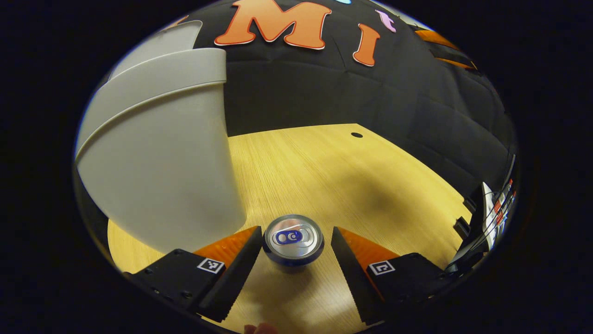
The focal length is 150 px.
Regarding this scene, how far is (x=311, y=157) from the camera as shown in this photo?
45.6 cm

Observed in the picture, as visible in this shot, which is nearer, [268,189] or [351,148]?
[268,189]

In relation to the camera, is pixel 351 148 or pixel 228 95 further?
pixel 351 148

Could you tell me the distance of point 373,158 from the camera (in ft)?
1.556

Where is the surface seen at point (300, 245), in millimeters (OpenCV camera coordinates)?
(4, 82, 131)

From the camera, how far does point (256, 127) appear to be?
1.817ft

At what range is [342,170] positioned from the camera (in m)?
0.412

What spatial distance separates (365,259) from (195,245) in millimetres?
256

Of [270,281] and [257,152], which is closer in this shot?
[270,281]

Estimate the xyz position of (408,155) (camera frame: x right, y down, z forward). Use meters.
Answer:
(0.499, -0.083, 0.522)

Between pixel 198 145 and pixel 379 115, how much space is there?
0.942 meters

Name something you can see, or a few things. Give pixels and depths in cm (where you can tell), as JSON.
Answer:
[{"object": "pop can", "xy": [293, 242], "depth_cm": 13.3}, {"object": "grey garbage bin", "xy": [157, 153]}, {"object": "wooden desktop", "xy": [324, 176], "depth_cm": 38.8}]

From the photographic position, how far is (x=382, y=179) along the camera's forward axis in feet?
1.275

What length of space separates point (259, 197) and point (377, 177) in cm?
33.3

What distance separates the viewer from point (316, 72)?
0.437 m

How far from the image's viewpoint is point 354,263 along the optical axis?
8.3 cm

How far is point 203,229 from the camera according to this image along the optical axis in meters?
0.178

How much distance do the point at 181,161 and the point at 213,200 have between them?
0.080m
